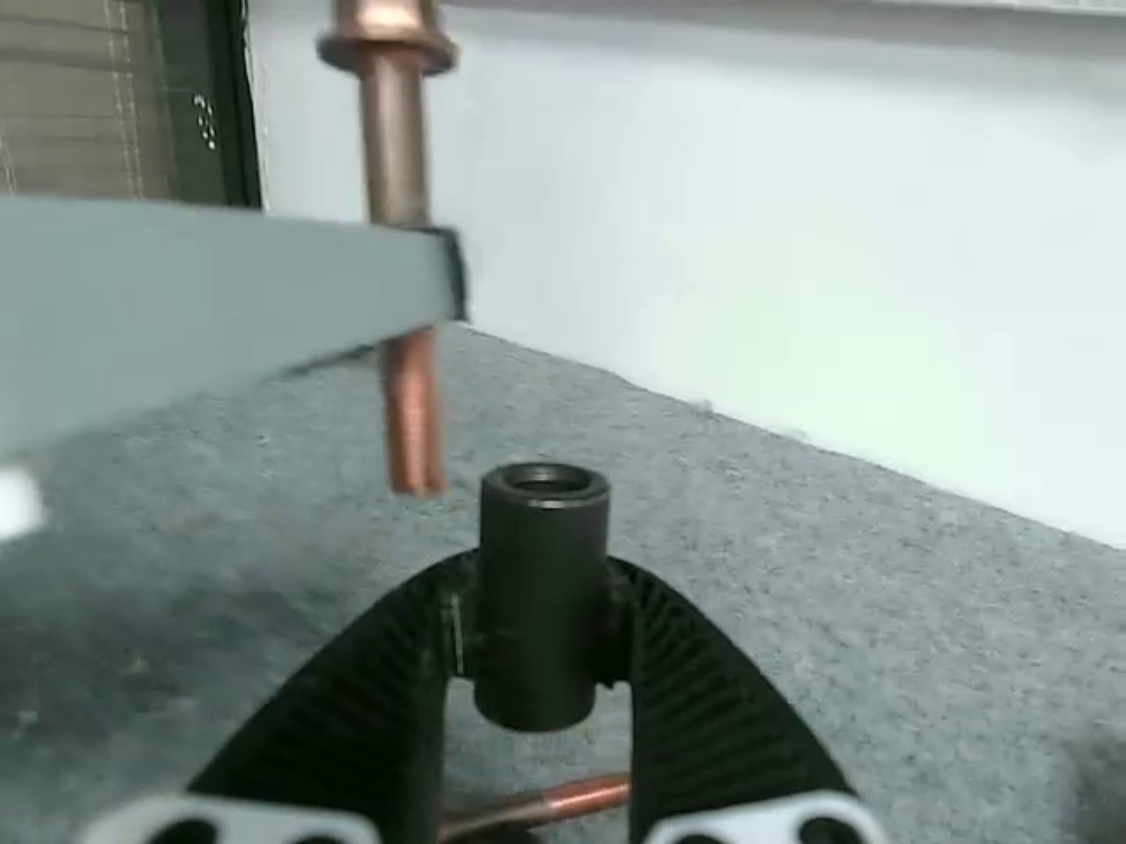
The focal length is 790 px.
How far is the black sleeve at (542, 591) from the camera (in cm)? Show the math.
Real span ~ 4.0 cm
Edge pixels: (532, 732), (552, 460)
Span in pixels = sqrt((552 - 532)**2 + (732 - 460)**2) = 273 px
Depth = focal length * real span / span in pixels = 790 * 4.0 / 273 = 11.6 cm
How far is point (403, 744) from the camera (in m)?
0.087
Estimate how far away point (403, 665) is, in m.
0.097
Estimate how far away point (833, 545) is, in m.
0.380
